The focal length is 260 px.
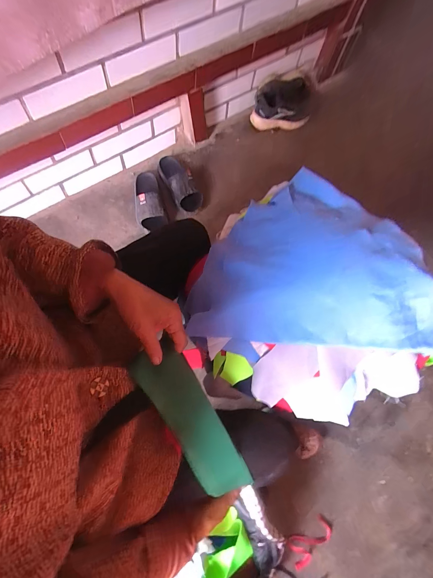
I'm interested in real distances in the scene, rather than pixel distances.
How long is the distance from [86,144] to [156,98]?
26.2 centimetres

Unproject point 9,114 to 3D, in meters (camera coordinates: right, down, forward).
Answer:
(-0.558, -0.444, 0.719)

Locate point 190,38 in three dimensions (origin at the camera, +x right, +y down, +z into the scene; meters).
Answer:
(-0.099, -0.721, 0.933)

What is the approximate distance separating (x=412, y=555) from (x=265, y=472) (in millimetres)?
681

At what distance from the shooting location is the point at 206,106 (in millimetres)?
1133

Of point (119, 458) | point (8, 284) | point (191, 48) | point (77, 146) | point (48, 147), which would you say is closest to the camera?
point (8, 284)

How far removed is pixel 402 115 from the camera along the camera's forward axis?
129.8cm

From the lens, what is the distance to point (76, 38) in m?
0.659

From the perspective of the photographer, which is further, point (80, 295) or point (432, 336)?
point (432, 336)

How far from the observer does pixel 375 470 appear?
73.9 cm

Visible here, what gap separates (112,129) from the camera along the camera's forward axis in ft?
2.932

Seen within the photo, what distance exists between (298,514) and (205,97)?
1.395 meters

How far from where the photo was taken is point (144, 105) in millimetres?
907

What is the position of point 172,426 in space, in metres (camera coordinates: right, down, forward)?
(-0.063, 0.196, 0.330)

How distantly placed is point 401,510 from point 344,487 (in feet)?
0.489

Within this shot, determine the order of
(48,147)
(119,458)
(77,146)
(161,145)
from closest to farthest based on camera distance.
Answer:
(119,458) → (48,147) → (77,146) → (161,145)

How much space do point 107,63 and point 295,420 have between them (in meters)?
1.150

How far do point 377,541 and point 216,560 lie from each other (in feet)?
1.457

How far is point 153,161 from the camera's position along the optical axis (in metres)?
1.141

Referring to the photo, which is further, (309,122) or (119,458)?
(309,122)

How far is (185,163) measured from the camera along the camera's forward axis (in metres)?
1.179

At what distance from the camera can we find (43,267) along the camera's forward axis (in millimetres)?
297
